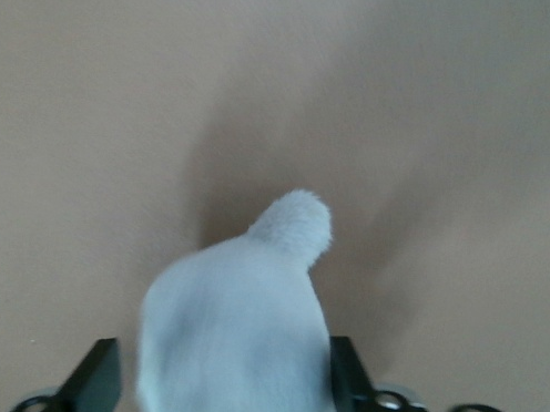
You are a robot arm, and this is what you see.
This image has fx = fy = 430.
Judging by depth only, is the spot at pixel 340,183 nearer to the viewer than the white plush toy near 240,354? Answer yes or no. No
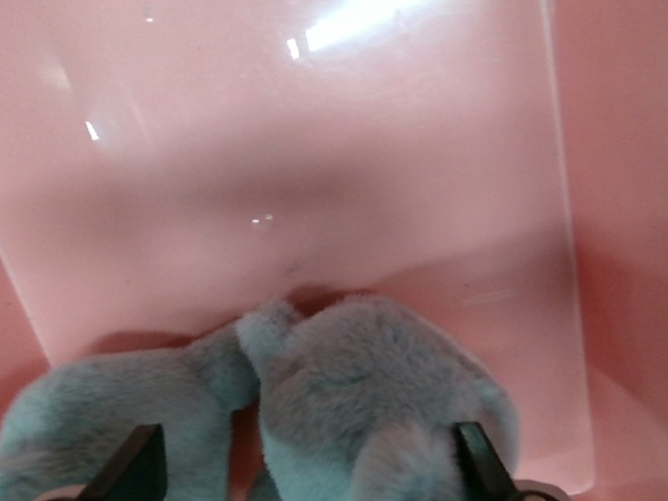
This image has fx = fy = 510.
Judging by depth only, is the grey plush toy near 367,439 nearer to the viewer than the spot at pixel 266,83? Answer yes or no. Yes
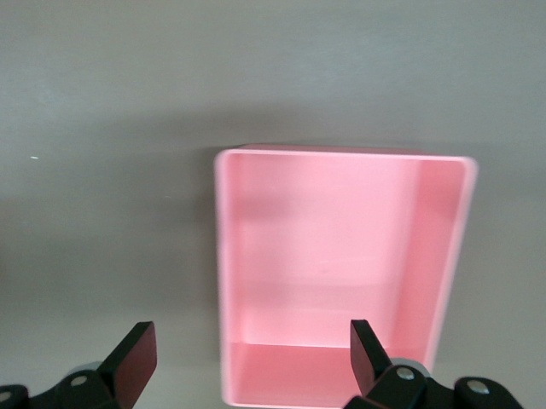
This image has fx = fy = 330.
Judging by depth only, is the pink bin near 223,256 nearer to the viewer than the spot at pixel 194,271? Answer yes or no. Yes
